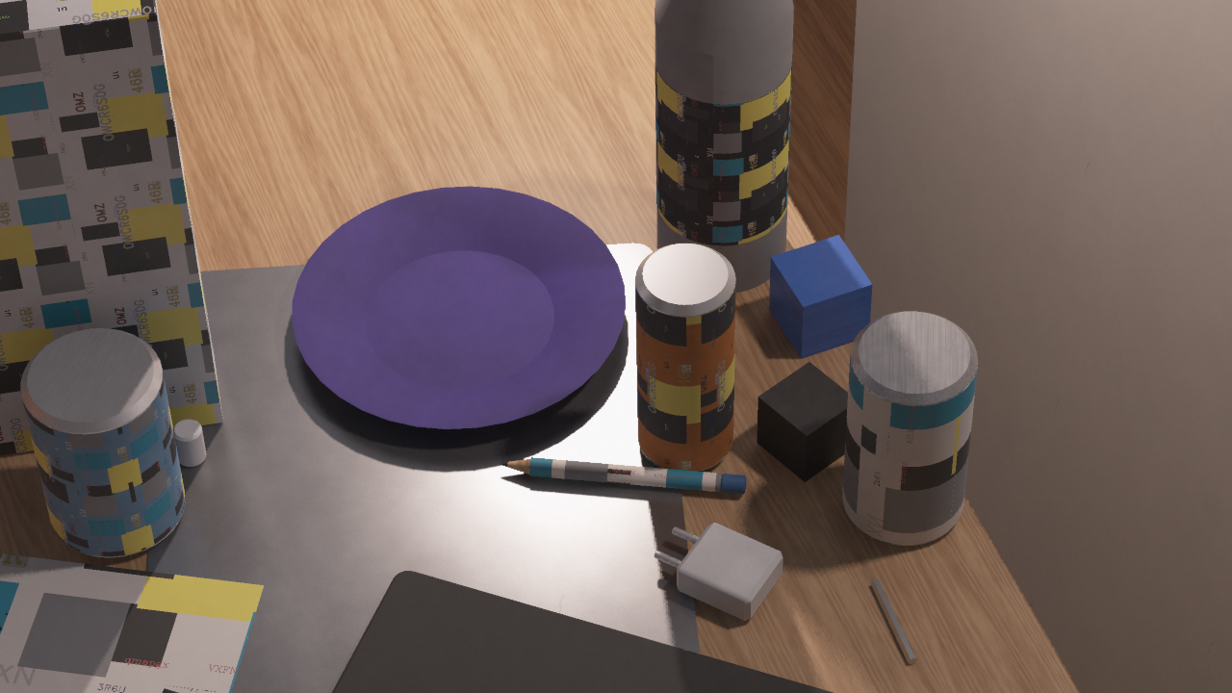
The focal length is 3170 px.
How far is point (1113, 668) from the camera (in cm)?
230.2
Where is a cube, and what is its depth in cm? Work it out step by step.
Position in the image: (819, 295)
Edge pixels: (804, 246), (837, 347)
Size in the image = sqrt((837 - 804)^2 + (347 - 246)^2) = 106 px
Actual size ≈ 6.0 cm
Depth = focal length * actual size / size in the image = 3170 * 6.0 / 106 = 179.4 cm
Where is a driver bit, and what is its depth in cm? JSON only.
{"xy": [893, 621], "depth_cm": 167.3}
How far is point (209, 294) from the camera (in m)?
1.848
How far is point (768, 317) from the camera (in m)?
1.830
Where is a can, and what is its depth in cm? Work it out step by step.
Position in the image: (104, 442)
Edge pixels: (81, 330), (126, 555)
Size in the image = sqrt((126 - 81)^2 + (555 - 330)^2) = 229 px
Actual size ≈ 12.6 cm
Depth = focal length * actual size / size in the image = 3170 * 12.6 / 229 = 174.4 cm
